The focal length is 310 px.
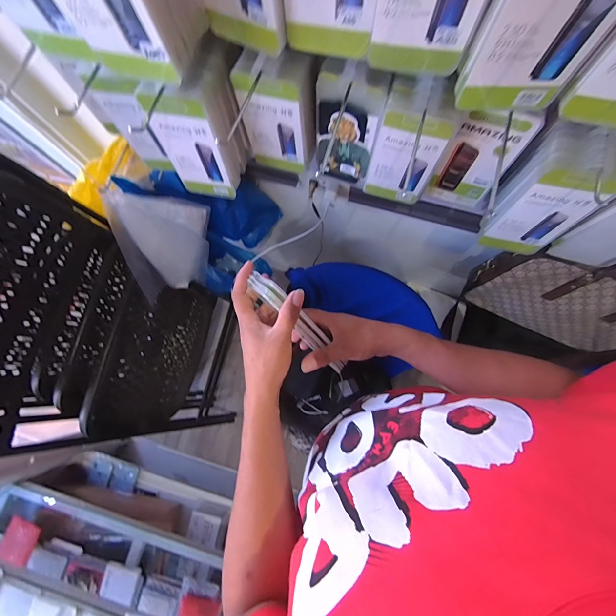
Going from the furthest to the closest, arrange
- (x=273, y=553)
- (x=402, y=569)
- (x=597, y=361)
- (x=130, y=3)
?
(x=597, y=361), (x=273, y=553), (x=130, y=3), (x=402, y=569)

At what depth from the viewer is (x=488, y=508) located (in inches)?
7.23

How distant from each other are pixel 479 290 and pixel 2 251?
101.9 centimetres

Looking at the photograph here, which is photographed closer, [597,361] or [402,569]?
[402,569]

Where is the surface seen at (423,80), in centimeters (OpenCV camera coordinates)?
(13.1, -25.8, 34.8)

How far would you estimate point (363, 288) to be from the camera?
0.738 metres

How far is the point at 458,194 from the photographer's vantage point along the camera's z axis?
19.24 inches

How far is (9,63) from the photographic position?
58.5 cm

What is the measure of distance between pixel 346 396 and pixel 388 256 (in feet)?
1.540

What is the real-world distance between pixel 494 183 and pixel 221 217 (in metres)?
0.570

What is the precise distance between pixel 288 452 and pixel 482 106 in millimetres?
1331

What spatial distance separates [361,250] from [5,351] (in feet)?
3.070

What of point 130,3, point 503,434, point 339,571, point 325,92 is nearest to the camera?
point 339,571

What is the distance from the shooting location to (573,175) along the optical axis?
0.342m

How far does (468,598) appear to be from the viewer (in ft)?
0.502

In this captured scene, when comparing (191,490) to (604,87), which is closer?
(604,87)

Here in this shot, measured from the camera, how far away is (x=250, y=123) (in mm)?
444

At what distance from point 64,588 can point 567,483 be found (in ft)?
2.784

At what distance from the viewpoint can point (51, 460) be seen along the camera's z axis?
981 millimetres

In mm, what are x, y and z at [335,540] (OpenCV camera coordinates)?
(20, 165, 218)

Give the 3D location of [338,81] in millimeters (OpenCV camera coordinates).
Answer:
(37, -270, 366)

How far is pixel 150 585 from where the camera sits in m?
0.749
